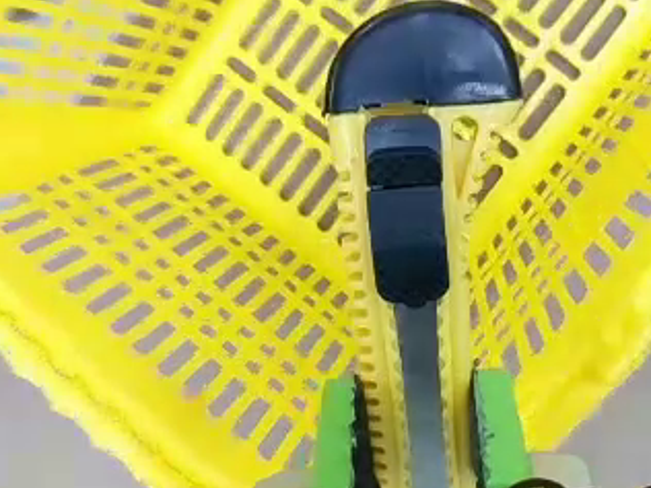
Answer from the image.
In terms of distance to the camera, between the yellow-and-black utility knife at (413, 293) and the point at (132, 73) the larger belongs to the point at (132, 73).
The photo places the point at (328, 11) at a depth of 39 cm.
Measured from the camera, the point at (347, 122) is 13 cm away.
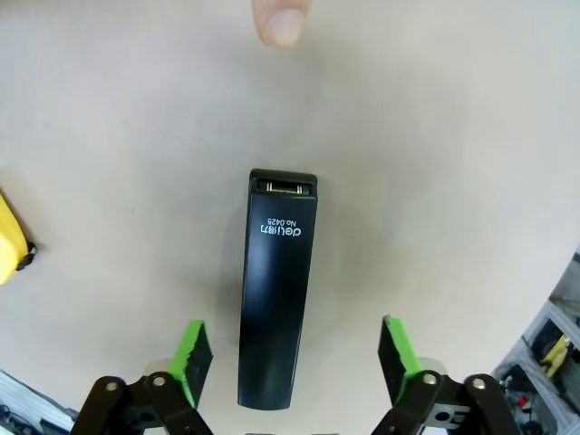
In terms of distance to the camera, between the point at (178, 162) and the black stapler at (276, 289) the larger belongs to the point at (178, 162).
The photo places the point at (225, 396) at a depth of 22 cm.
Measured from the camera, the point at (179, 87) is 14 cm away.
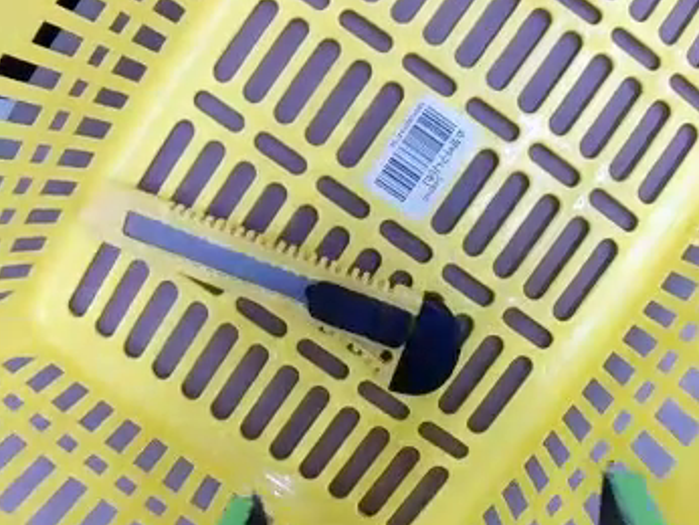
In terms of distance to the camera, between the point at (665, 414) and the point at (655, 249) the larger belongs to the point at (655, 249).
The photo places the yellow-and-black utility knife at (285, 279) at a depth of 26 cm.
Measured from the camera, the point at (39, 410) is 24 cm away.
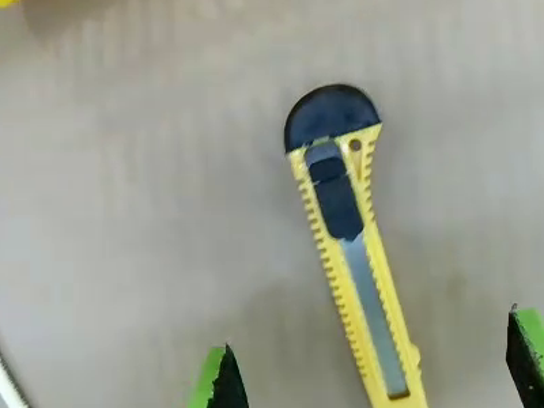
The photo places the knife at (355, 276) at a depth of 19 cm.
Measured from the camera, the point at (434, 250) is 19 cm away.
